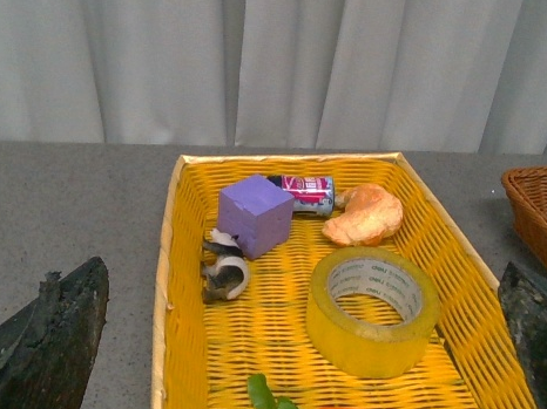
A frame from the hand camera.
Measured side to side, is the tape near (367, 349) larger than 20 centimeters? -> No.
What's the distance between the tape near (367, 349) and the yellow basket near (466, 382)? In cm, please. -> 10
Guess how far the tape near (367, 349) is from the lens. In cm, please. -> 37
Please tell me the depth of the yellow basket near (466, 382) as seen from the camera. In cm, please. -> 39
